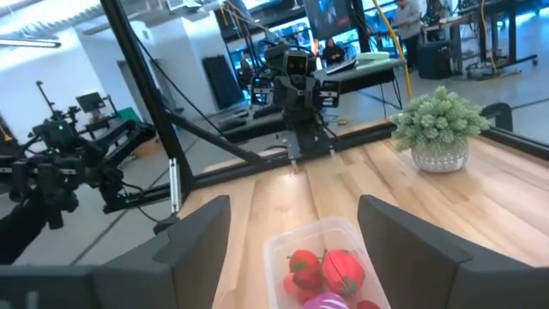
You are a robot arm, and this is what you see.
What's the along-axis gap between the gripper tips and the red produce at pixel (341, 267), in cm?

Around 15.3 cm.

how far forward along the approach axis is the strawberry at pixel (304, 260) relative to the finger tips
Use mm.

Around 191 mm.

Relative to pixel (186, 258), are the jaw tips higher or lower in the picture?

Higher.

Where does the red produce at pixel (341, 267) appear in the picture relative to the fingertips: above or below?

Below.

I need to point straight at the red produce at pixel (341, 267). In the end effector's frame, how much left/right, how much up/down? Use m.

0.067 m to the right, 0.170 m down.

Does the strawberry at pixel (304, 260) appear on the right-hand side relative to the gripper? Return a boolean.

True

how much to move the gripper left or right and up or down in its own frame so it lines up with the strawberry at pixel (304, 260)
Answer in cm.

3.0 cm to the right, 19.5 cm down.

